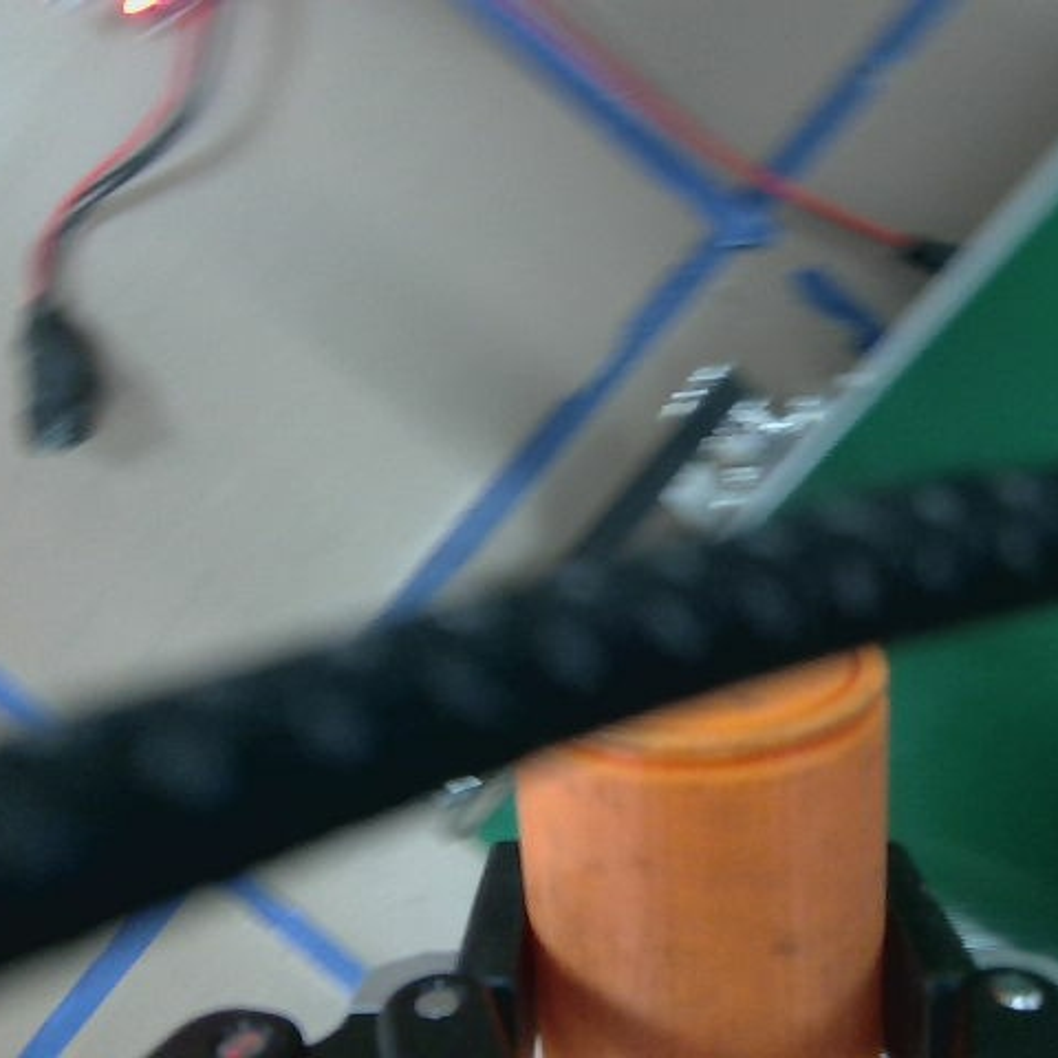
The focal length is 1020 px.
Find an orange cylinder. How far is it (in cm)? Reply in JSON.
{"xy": [704, 843], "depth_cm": 11.0}
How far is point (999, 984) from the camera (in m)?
0.108
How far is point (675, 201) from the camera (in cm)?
27.9
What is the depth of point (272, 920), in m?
0.313
